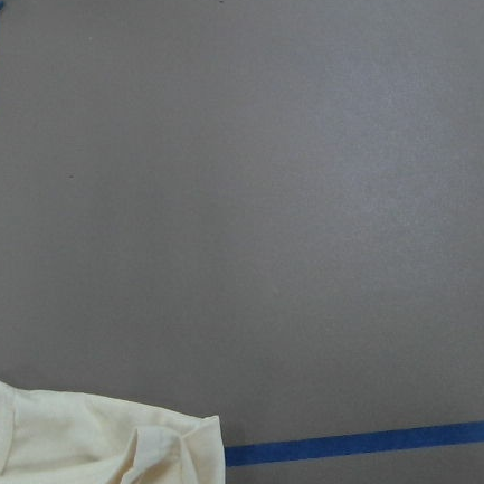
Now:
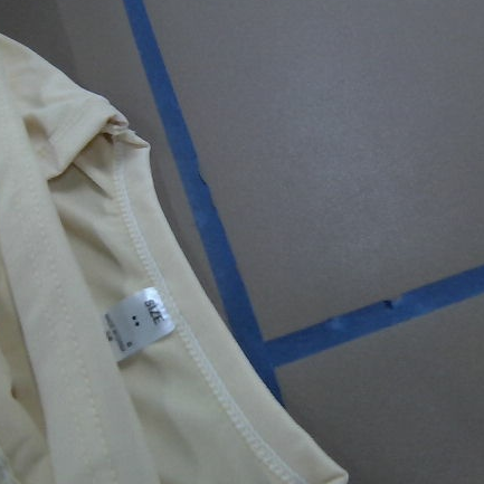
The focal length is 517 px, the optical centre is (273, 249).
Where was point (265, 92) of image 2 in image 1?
[22, 279]
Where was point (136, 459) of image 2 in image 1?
out of view
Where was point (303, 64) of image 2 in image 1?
[56, 261]
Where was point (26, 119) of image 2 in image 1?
out of view
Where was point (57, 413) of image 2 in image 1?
out of view
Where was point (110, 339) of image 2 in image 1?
out of view
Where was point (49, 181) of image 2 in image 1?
out of view
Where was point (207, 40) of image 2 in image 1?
[5, 222]
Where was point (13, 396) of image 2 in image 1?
out of view
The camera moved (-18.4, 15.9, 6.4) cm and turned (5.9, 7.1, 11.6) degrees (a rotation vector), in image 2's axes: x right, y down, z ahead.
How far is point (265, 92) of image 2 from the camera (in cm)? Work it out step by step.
Same point in image 1: (22, 279)
Lens distortion: small
Without the rotation = (22, 279) rotated by (-5.9, -7.1, -11.6) degrees = (-49, 398)
Shift in x = -49 - 265 = -314 px
Pixels from centre = -49 - 273 = -322 px
Depth = (focal length × move right - pixels from centre × move ahead) / shift = (517 × (-18.4) - (-322) × 6.4) / (-314) = (-9512.8 - (-2060.8)) / (-314) = -7452 / (-314) = 23.7 cm
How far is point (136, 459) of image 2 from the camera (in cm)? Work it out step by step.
Same point in image 1: out of view, so can't triangulate
Estimated depth ≈ 16.0 cm
